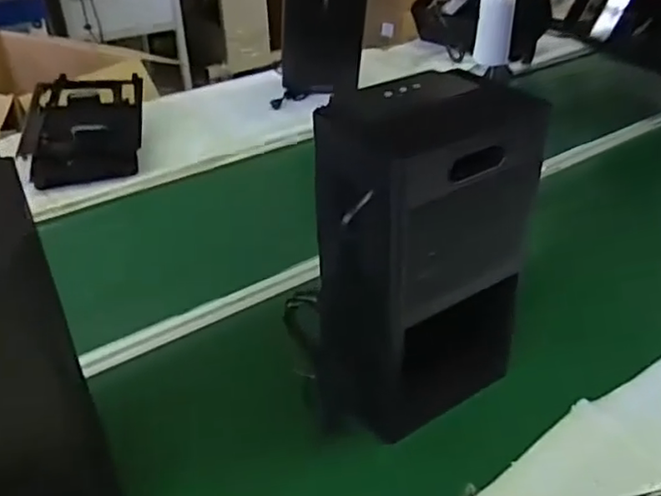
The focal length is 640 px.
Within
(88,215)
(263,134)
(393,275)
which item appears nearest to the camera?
(393,275)

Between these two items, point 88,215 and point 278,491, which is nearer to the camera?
point 278,491

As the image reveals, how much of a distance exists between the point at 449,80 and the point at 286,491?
492 mm

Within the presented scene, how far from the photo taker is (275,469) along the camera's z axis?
0.76 metres

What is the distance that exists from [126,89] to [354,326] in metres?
1.08

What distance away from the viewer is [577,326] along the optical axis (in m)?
1.50

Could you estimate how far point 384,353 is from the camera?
2.182ft

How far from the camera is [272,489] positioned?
29.41 inches

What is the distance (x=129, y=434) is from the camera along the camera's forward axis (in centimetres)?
76.4

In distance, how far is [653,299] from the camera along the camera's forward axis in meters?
1.42

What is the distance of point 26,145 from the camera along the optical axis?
1.26 metres

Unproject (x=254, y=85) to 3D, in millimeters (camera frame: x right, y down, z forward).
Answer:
(-203, -432, 1707)

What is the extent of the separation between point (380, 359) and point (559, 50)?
164.2 cm

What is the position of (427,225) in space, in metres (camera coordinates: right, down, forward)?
(0.087, -0.021, 0.576)

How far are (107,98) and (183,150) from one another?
0.29 metres

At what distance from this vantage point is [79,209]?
3.942 ft

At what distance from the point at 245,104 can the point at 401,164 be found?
1.08 m

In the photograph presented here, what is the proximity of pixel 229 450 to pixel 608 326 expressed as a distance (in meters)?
1.00

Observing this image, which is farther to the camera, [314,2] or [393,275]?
[314,2]

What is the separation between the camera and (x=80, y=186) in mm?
1235

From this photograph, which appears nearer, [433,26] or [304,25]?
[304,25]

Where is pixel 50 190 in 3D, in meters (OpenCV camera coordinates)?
(-0.538, -0.110, 1.233)

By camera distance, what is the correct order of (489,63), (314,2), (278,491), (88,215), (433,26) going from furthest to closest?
(433,26), (489,63), (314,2), (88,215), (278,491)
